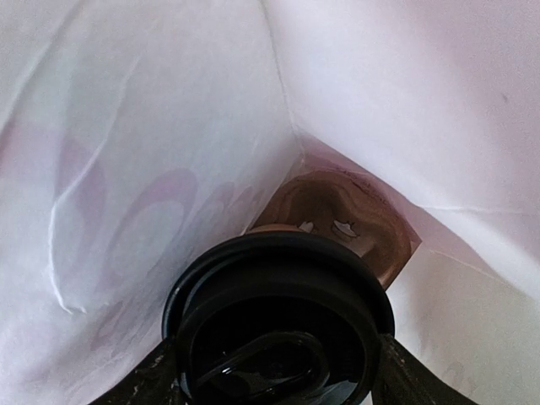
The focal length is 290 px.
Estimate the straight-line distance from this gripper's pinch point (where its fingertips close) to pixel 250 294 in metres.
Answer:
0.032

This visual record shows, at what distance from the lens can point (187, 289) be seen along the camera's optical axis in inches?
3.62

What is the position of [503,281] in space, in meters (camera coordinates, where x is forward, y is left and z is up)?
(0.167, -0.178, -0.063)

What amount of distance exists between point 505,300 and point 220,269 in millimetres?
220

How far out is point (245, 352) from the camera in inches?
3.14

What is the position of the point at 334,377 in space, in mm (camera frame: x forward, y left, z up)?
(83, -20, -60)

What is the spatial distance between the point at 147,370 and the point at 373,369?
0.072 m

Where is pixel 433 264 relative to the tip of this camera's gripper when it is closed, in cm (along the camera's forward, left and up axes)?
(10.3, -12.2, 0.5)

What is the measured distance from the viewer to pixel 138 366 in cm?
6.8

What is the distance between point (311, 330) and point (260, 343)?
0.016 m

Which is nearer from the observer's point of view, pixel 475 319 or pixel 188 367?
pixel 188 367

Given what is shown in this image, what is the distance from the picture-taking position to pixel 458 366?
0.169 m

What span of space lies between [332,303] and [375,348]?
2.5cm

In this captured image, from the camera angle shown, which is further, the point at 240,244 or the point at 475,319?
the point at 475,319

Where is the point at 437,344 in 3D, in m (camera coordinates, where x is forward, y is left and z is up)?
(0.181, -0.129, -0.114)

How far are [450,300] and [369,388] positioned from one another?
14.7cm

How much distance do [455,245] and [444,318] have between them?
0.058m

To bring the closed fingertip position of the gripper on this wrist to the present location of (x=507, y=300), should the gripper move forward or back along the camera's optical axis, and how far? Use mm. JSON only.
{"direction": "forward", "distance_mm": 71}

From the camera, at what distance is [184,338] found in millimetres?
80

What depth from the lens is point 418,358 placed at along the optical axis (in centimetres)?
18.4

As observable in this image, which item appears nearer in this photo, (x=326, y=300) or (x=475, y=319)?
(x=326, y=300)

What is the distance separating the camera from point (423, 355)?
18.3 centimetres

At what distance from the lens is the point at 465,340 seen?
17.2 centimetres

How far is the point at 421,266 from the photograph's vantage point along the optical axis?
7.81 inches

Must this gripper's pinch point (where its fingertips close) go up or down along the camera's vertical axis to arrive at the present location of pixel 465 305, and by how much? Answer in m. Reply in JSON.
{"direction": "down", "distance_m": 0.027}
